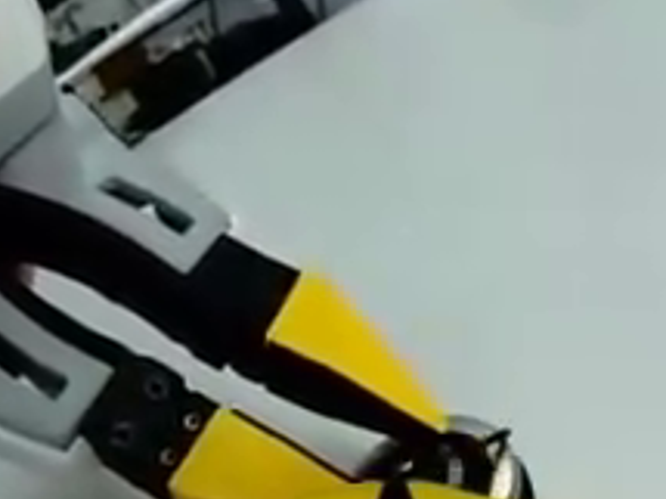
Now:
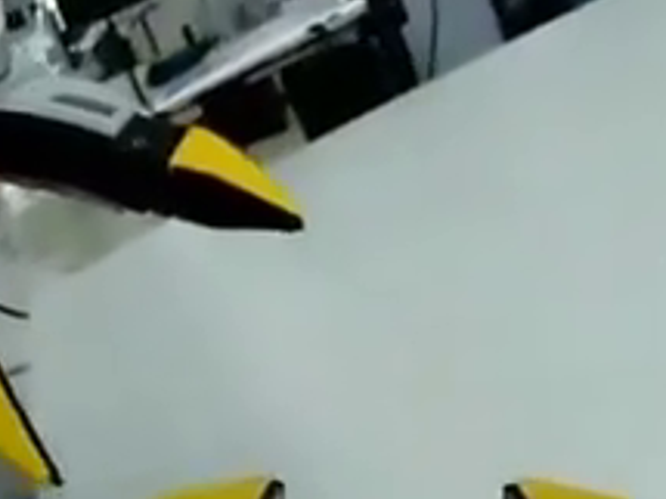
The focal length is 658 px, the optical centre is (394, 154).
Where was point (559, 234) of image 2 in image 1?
[428, 130]
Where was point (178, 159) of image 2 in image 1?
moved
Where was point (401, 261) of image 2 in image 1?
[281, 180]
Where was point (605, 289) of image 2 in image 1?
[468, 170]
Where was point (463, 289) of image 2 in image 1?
[334, 193]
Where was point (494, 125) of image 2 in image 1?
[380, 51]
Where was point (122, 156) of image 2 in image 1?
moved
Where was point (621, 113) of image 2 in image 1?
[500, 20]
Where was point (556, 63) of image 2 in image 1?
out of view
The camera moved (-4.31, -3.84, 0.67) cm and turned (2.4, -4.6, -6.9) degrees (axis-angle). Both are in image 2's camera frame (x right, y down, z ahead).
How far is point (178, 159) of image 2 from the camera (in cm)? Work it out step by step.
Same point in image 1: it moved, so can't triangulate
Estimated depth ≈ 20.3 cm
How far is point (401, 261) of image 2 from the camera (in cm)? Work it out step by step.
Same point in image 1: (281, 180)
Lens distortion: small
With the camera's turn undone = (281, 180) rotated by (-2.4, 4.6, 6.9) degrees = (331, 197)
Shift in x = 331 - 401 = -70 px
Pixels from centre = 331 - 394 = -63 px
Depth = (focal length * move right - pixels from centre * move ahead) / shift = (658 * (-4.31) - (-63) * 0.67) / (-70) = (-2835.98 - (-42.21)) / (-70) = -2793.77 / (-70) = 39.9 cm
